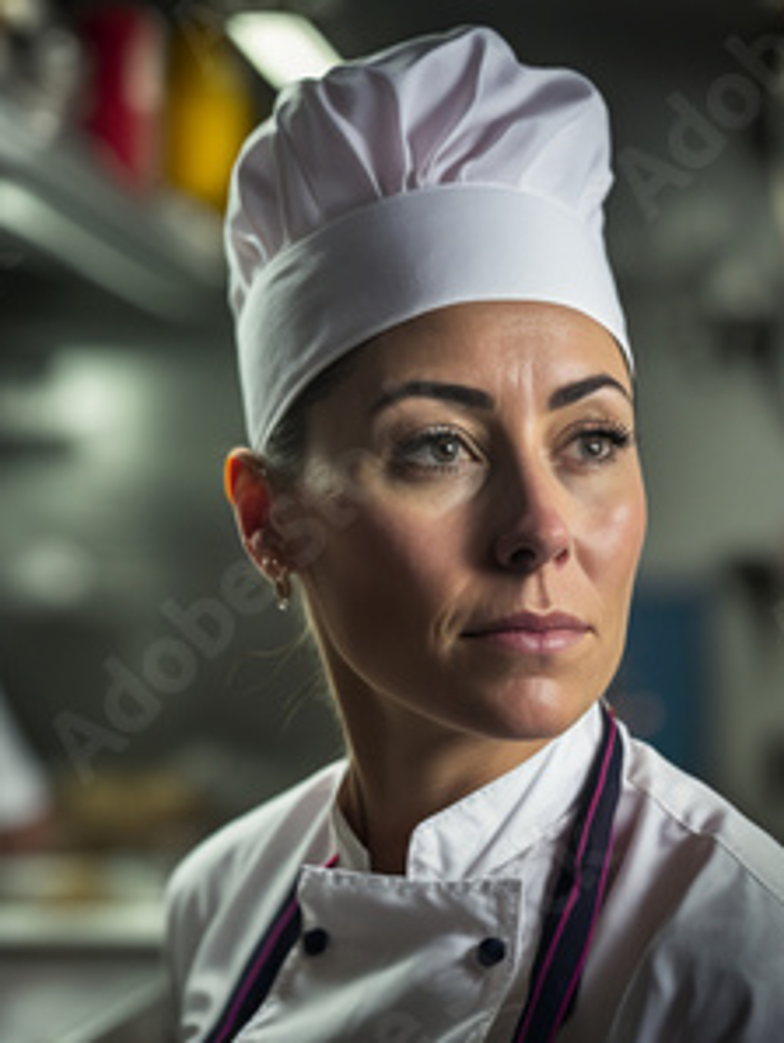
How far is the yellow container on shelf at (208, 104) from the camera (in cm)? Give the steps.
Edges: (216, 31), (202, 202)
Physical size ≈ 30.5 cm
Size in pixels = sqrt((216 - 202)^2 + (202 - 31)^2) = 172 px
Focal length ≈ 1900 px
Distance from the camera = focal length * physical size / size in pixels = 1900 * 30.5 / 172 = 336.9 cm
